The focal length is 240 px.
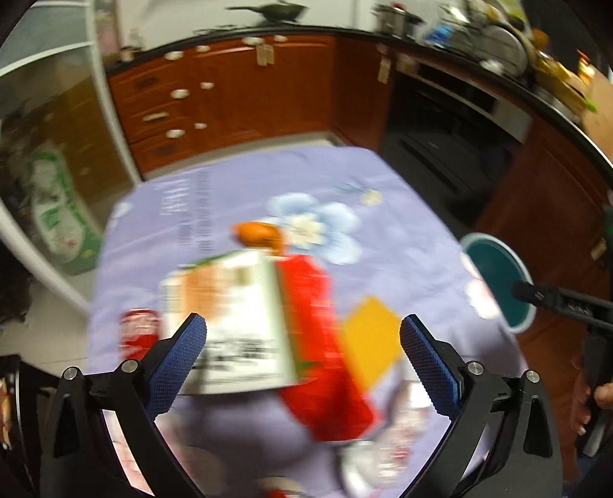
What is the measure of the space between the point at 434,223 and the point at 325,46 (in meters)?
1.217

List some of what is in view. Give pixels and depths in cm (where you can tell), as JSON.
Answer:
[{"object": "worktop", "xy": [390, 216], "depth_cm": 37.2}, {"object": "red packet", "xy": [320, 348], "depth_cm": 17.0}, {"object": "red soda can", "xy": [138, 333], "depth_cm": 18.9}, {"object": "white-and-orange carton", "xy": [230, 310]}, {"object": "yellow sponge-like block", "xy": [369, 340], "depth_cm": 21.9}, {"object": "crumpled clear wrapper", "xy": [382, 438]}]

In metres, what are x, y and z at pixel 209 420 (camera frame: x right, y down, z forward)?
(-0.098, 0.176, 0.186)

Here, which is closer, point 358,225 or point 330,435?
point 330,435

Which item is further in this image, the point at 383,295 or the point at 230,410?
the point at 383,295

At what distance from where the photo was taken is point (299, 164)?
1.491 feet

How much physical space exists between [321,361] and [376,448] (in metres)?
0.131

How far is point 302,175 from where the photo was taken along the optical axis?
0.432m

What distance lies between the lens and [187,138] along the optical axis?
112.4 cm

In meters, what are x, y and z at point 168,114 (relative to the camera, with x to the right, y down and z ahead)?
(-0.718, -0.709, 0.969)

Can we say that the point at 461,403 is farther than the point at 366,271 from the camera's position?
No

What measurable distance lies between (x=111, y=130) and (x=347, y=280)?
134.8cm

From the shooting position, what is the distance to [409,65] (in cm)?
64.6

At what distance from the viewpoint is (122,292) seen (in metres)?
0.268

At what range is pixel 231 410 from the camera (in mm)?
196

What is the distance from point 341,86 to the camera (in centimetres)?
111.1

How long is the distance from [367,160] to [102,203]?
4.524 feet

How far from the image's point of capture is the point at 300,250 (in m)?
0.326
